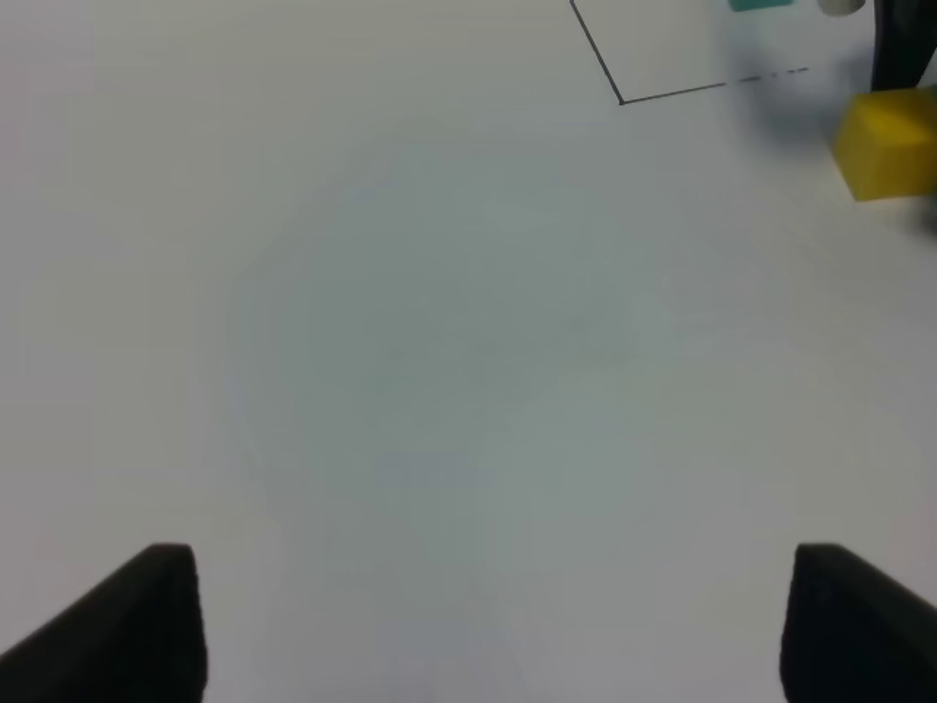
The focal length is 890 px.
my fingertips and the yellow cube near <886, 142>: how far apart? Looks like 42.6 cm.
